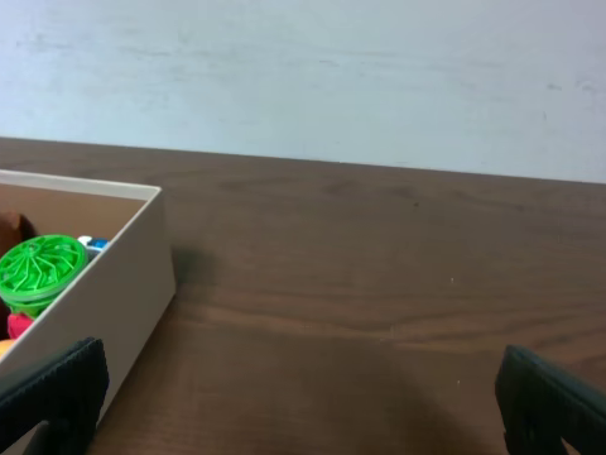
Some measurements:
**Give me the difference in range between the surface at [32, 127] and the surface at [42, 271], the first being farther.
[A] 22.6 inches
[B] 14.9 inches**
[B] 14.9 inches

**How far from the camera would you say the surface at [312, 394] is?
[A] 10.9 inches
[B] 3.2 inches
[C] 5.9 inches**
[A] 10.9 inches

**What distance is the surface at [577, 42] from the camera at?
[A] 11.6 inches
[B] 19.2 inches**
[B] 19.2 inches

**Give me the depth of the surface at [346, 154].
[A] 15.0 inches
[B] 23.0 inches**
[B] 23.0 inches

